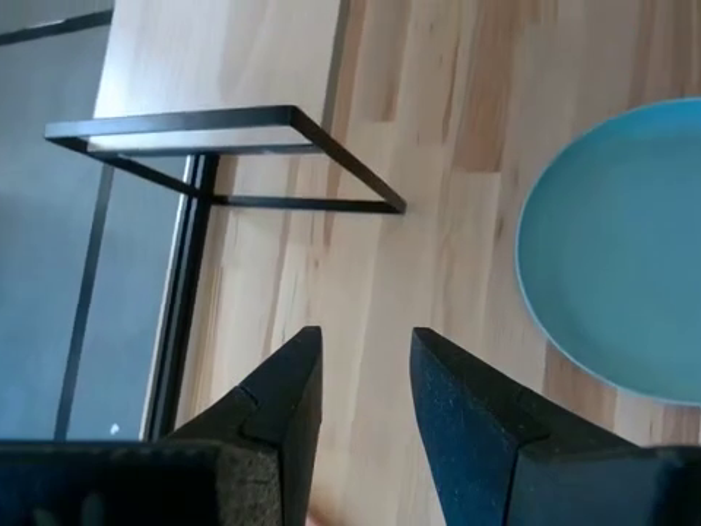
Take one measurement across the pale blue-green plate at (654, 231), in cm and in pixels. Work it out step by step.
Physical size ≈ 18.3 cm
Edge pixels: (654, 105), (654, 396)
Size in pixels = 396 - 105 = 291 px
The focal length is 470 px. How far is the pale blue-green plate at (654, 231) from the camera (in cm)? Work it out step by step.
Depth = focal length * physical size / size in pixels = 470 * 18.3 / 291 = 29.6 cm
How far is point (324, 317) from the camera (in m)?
0.407
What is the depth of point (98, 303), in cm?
181.7
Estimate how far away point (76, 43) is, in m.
2.120
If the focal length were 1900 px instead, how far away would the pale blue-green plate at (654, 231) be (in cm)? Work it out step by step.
Depth = focal length * physical size / size in pixels = 1900 * 18.3 / 291 = 119.5 cm
